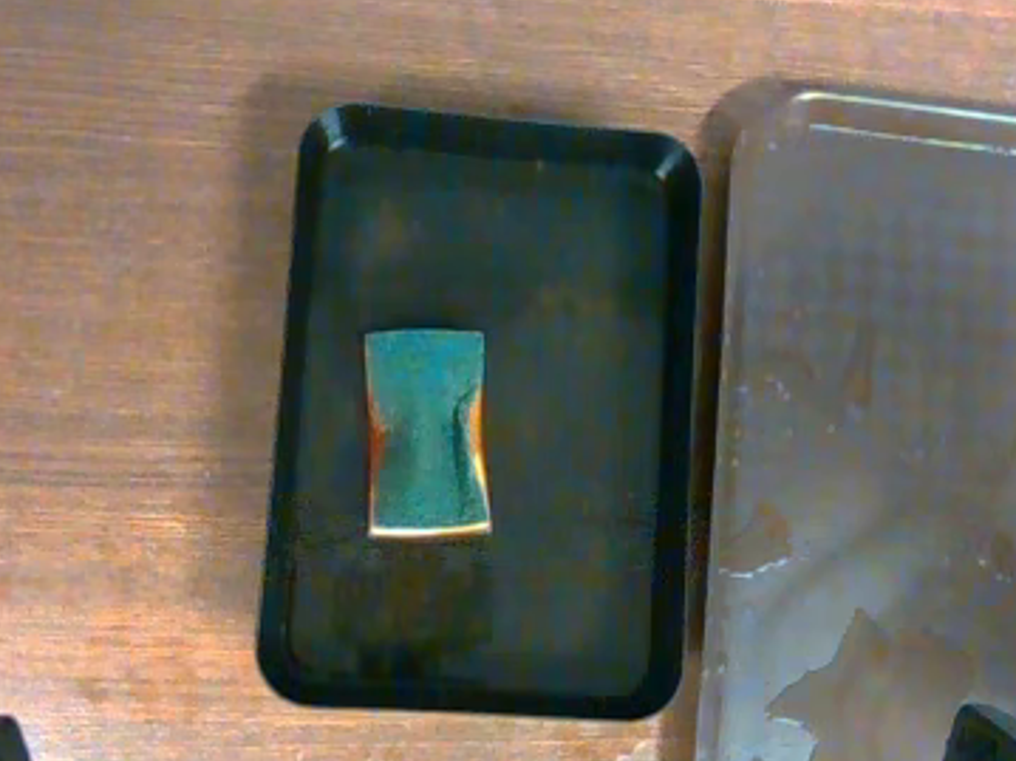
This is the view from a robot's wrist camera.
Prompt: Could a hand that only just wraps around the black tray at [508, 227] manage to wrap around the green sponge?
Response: yes

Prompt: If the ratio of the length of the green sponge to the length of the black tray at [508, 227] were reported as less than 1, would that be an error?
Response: no

